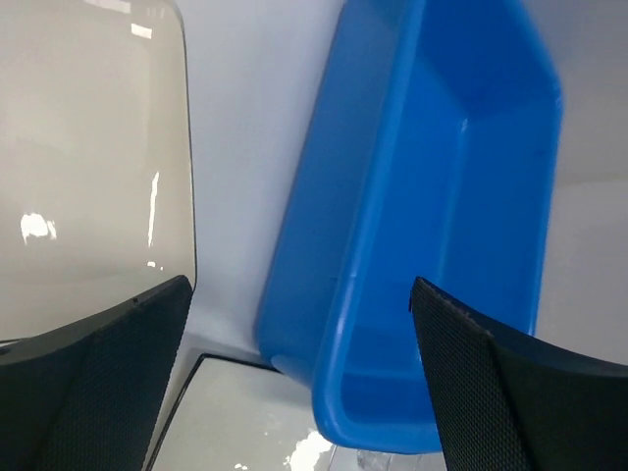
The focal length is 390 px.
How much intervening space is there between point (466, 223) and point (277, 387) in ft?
1.277

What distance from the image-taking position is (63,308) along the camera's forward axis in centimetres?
27.5

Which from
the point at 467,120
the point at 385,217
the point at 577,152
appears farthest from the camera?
the point at 577,152

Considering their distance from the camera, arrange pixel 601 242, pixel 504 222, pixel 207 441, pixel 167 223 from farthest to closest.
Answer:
pixel 601 242 → pixel 504 222 → pixel 207 441 → pixel 167 223

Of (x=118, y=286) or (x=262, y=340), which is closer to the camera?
(x=118, y=286)

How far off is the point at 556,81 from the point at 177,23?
521 millimetres

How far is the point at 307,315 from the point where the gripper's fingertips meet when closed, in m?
0.170

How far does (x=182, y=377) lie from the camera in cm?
33.9

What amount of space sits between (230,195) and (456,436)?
30.8cm

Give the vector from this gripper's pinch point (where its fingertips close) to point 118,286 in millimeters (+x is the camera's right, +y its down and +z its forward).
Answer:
(-146, 20, 148)

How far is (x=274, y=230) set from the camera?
40.4 centimetres

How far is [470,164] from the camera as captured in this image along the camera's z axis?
0.635 m

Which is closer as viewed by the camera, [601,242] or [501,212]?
[501,212]

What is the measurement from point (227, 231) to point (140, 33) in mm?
179

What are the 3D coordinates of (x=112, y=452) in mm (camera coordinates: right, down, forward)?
(-48, 51, 91)

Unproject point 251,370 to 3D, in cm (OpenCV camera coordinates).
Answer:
(-6.2, 13.2, 38.6)

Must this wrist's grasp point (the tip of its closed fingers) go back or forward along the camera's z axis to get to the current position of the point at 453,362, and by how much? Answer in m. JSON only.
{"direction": "back", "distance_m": 0.047}

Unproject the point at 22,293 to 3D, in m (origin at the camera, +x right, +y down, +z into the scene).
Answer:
(-0.199, 0.037, 0.260)

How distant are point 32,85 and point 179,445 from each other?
0.308 m

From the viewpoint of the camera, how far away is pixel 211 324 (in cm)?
35.7

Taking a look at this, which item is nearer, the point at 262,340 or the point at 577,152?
the point at 262,340

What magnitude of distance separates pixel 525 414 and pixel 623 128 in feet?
2.571

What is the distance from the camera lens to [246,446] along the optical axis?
0.384 meters

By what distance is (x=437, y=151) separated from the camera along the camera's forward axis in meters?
0.605

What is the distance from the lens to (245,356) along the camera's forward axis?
1.254 feet

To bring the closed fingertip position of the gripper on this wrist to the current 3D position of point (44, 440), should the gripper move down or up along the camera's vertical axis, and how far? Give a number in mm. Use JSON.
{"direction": "down", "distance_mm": 20}

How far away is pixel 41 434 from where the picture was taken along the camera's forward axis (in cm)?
6.8
